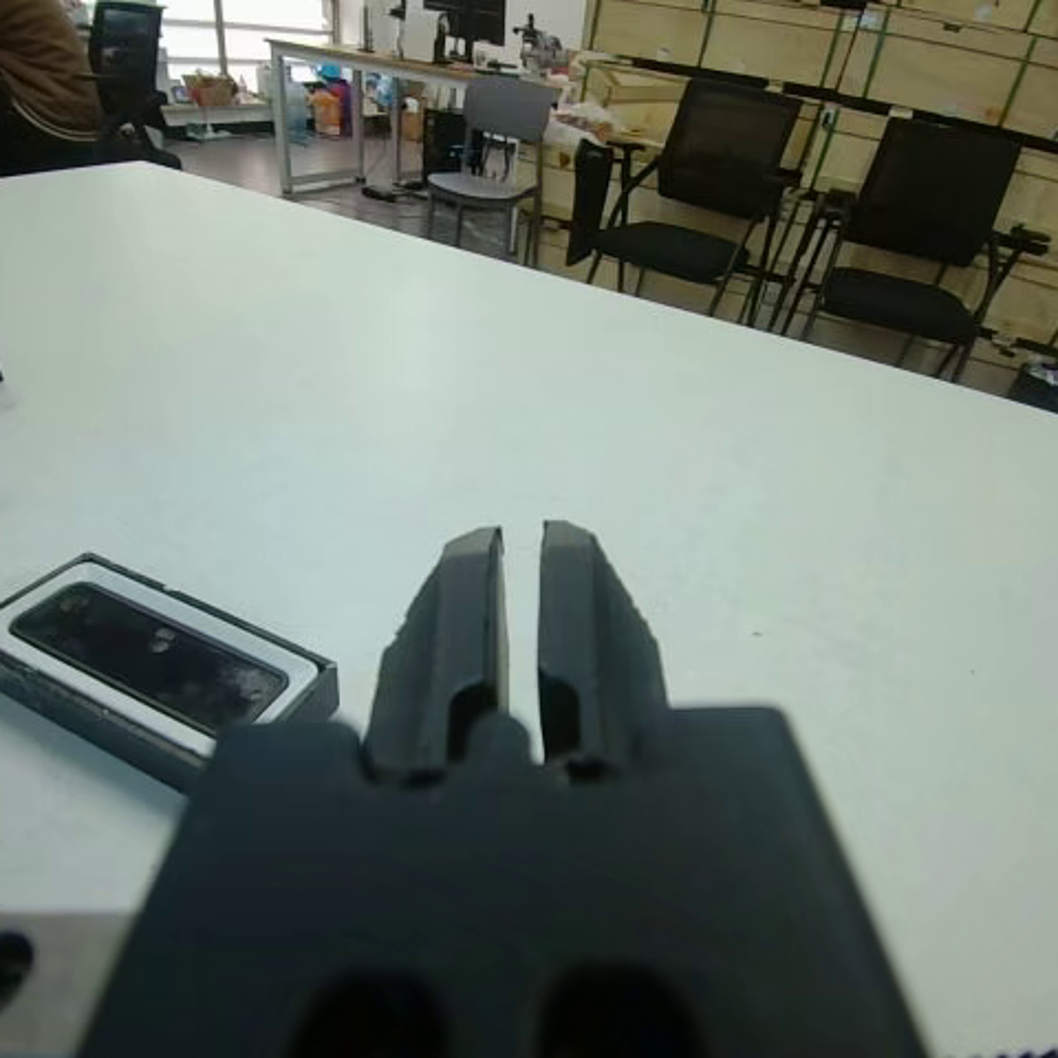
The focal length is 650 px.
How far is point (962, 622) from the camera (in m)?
0.302
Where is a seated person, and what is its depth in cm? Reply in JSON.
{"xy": [3, 67], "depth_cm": 178.6}
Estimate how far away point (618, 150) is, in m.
2.374
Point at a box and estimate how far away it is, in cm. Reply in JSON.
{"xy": [16, 664], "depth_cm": 19.2}
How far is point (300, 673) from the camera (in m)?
0.203
